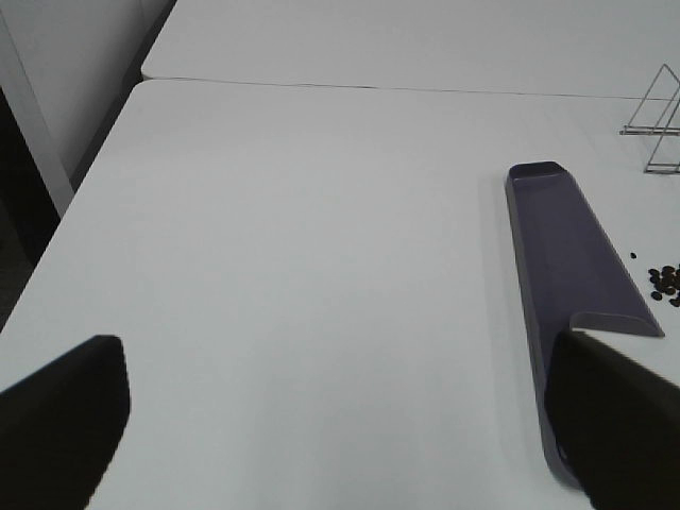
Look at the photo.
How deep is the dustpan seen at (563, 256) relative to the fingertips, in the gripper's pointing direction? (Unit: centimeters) Approximately 33 cm.
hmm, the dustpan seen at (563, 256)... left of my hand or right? Right.
